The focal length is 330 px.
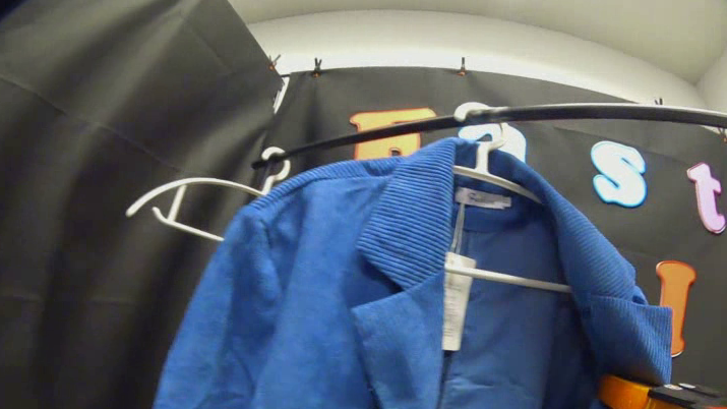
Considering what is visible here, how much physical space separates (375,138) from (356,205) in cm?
18.2

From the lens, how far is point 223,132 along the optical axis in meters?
0.86

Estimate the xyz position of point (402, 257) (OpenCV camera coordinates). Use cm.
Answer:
(2.5, 3.9, 20.9)

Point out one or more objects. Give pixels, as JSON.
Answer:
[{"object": "dark rail", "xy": [644, 113]}, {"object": "white plastic hanger", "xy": [501, 276]}]

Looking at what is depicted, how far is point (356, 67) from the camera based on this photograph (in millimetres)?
1088

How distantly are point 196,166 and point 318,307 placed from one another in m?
0.73

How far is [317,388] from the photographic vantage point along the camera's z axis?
0.18 m

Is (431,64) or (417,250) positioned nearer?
(417,250)

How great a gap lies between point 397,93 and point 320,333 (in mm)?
955

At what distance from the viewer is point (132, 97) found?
0.53 m

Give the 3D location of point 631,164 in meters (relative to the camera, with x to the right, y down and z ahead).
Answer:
(0.788, -0.188, 0.727)

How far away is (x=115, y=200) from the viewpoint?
1.752ft

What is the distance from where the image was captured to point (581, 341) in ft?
0.64

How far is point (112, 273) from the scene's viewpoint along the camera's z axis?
0.52 meters

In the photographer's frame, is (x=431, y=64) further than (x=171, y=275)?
Yes

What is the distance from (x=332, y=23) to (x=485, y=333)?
1929mm

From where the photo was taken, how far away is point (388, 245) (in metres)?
0.21

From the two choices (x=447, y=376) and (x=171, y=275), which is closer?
(x=447, y=376)
